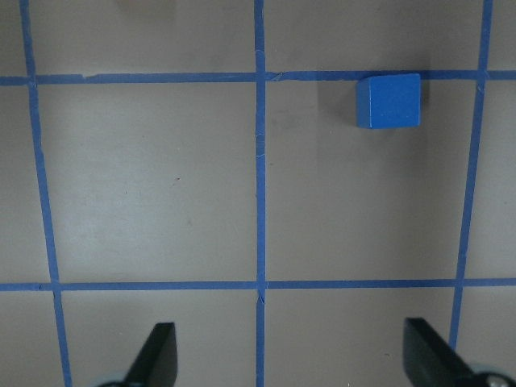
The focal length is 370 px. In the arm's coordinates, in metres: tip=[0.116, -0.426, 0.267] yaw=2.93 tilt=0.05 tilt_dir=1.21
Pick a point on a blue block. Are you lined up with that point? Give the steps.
Blue block: pixel (388, 98)
Spot straight below the gripper: (272, 211)
Offset right in the picture ~ 0.111 m
Offset up in the picture ~ 0.119 m
Picture right, in the arm's axes = (cos(yaw), sin(yaw)) = (cos(2.93), sin(2.93)) = (-0.978, 0.210)
Picture up, in the arm's axes = (-sin(yaw), cos(yaw)) = (-0.210, -0.978)
Move = offset right * picture right + offset up * picture up = 0.111 * (-0.978, 0.210) + 0.119 * (-0.210, -0.978) = (-0.134, -0.093) m
Goal = tip + move = (0.116, -0.426) + (-0.134, -0.093) = (-0.018, -0.519) m
Distance to move = sqrt((-0.134)**2 + (-0.093)**2) = 0.163 m
Lined up (within 0.02 m)? 0.163 >= 0.02, so no
